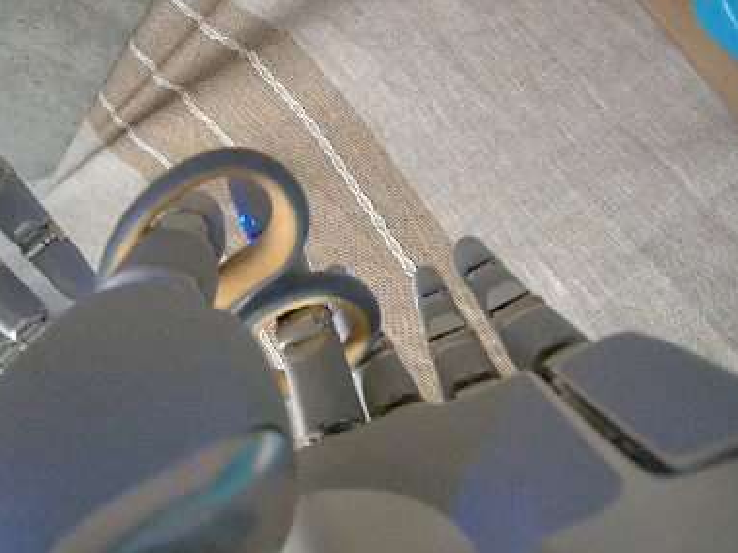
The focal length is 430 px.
The 3D distance between the spot at x=484, y=80 and the spot at x=544, y=226 comes to 0.15 metres.
Along the camera's viewing axis, the spot at x=257, y=66 is 0.57 metres out.
The camera is separated from the spot at x=51, y=10 by 0.62 metres.
Depth-wise, of the spot at x=59, y=136 and the spot at x=544, y=226, the nearer is the spot at x=544, y=226.
The distance from the spot at x=632, y=189 to the spot at x=59, y=136 is 0.91 metres.
Of the spot at x=632, y=189 and the spot at x=354, y=142, the lower depth value goes to the spot at x=632, y=189.
In camera coordinates, the spot at x=484, y=80 has a depth of 0.47 metres.
A straight line from the spot at x=51, y=10 to the spot at x=257, y=66 would be 0.33 metres long.
